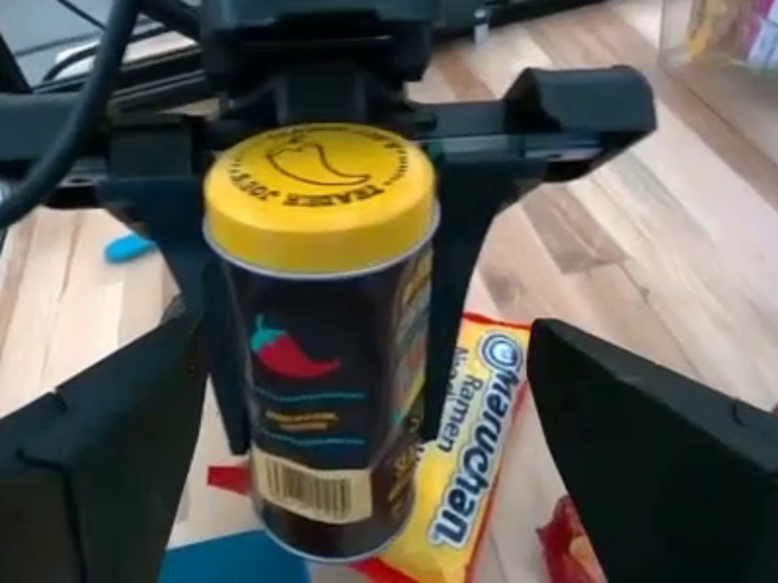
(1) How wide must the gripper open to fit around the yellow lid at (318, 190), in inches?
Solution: 1.7in
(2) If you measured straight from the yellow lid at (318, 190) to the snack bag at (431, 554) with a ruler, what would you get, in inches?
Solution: 7.1in
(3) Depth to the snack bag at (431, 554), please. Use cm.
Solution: 24.0cm
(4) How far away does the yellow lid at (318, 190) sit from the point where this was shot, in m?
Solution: 0.124m
